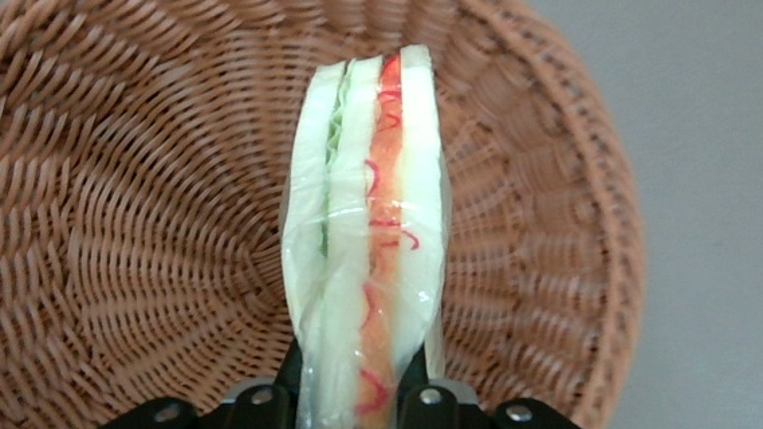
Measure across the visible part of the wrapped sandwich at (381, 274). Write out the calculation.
Physical size ≈ 4.4 cm
Endpoints: (283, 274), (444, 274)
Size in pixels = 444 - 283 = 161 px
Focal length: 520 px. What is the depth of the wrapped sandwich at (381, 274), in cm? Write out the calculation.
Depth = focal length × physical size / size in pixels = 520 × 4.4 / 161 = 14.2 cm
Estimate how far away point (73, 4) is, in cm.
19.4
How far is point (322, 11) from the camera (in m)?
0.23
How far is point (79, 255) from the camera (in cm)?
24.6
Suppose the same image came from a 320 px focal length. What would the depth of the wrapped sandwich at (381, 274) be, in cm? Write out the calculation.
Depth = focal length × physical size / size in pixels = 320 × 4.4 / 161 = 8.7 cm
